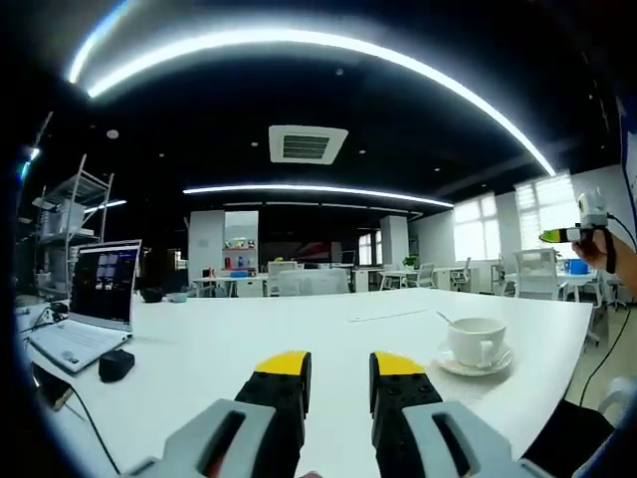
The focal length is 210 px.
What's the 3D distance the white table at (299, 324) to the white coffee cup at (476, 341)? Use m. About 0.50 meters apart.
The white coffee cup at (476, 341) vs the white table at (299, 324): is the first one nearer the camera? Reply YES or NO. YES.
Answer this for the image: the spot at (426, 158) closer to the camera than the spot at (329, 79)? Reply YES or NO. NO.
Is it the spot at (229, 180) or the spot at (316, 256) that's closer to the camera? The spot at (229, 180), I think.
